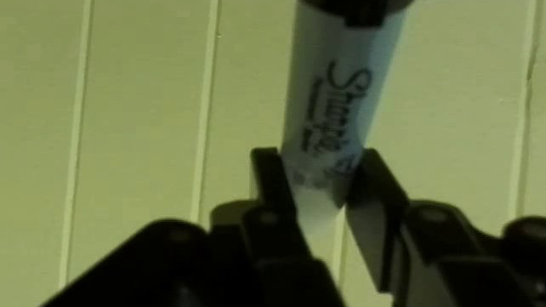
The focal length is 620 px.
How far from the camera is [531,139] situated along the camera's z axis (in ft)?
1.030

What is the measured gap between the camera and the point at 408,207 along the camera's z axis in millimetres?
136

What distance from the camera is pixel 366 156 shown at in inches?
6.30

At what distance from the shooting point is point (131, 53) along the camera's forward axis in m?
0.359

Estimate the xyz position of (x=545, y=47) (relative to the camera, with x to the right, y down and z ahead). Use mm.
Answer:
(128, -51, 309)

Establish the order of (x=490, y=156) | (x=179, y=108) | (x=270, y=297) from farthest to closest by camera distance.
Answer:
(x=179, y=108), (x=490, y=156), (x=270, y=297)

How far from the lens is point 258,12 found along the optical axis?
33.9cm

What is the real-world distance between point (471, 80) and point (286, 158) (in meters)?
0.191

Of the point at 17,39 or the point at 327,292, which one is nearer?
the point at 327,292

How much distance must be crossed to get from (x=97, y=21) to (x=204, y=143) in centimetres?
10.0

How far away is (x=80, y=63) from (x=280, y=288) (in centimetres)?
30.4

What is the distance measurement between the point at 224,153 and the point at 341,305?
257 millimetres

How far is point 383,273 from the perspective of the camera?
14.5 centimetres

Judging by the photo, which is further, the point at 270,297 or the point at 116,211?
the point at 116,211

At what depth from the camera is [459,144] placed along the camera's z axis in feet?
1.053

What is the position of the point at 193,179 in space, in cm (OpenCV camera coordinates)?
(-4.6, 1.4, 35.4)

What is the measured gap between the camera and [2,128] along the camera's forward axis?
0.384 m

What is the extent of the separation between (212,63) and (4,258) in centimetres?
18.5

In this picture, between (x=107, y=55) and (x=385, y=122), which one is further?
(x=107, y=55)

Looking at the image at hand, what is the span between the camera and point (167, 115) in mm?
356

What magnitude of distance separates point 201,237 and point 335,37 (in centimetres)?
4.5

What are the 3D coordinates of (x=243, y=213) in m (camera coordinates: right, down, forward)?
(-0.006, 0.012, 0.132)

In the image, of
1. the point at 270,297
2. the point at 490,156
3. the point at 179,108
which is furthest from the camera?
the point at 179,108
